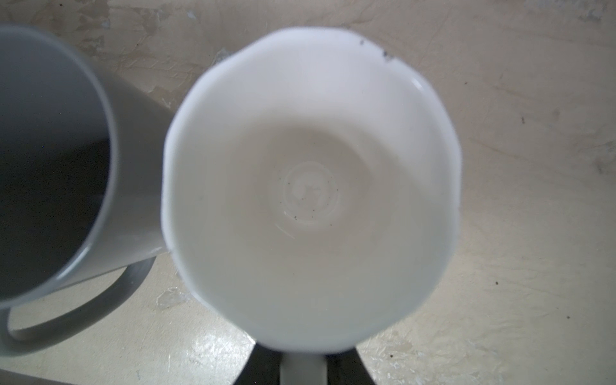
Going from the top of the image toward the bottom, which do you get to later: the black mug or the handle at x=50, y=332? The handle.
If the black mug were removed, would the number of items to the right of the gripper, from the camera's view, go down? No.
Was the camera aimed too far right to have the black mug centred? Yes.
